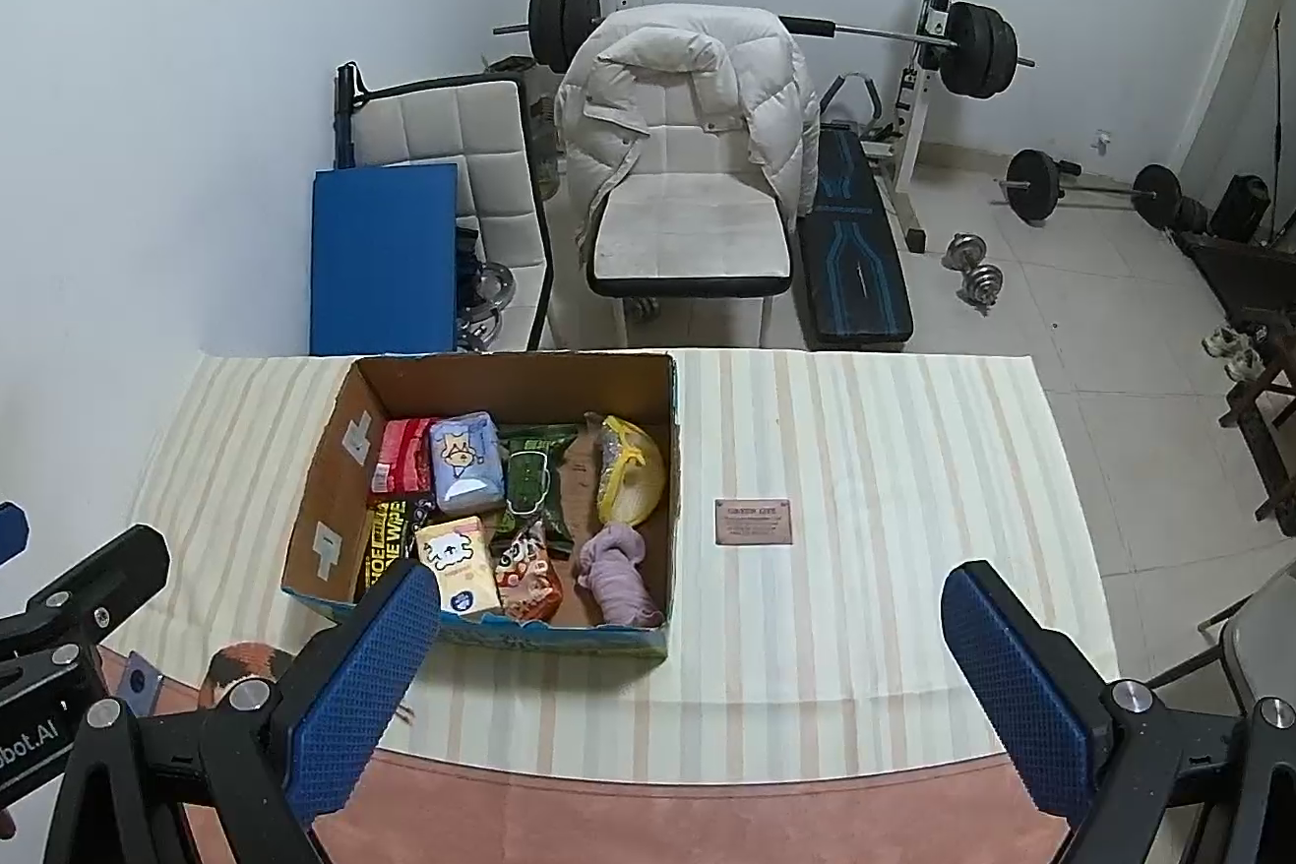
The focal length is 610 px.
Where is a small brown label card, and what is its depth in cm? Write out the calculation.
Pixel: (739, 520)
Endpoints: (714, 522), (790, 522)
Size in pixels = 790 - 714 = 76 px
Actual size: about 7.4 cm
Depth = focal length * actual size / size in pixels = 610 * 7.4 / 76 = 59.4 cm
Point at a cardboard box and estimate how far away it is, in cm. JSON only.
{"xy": [515, 386], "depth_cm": 58.3}
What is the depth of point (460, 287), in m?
1.17
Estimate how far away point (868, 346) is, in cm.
161.0
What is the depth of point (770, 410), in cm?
65.2
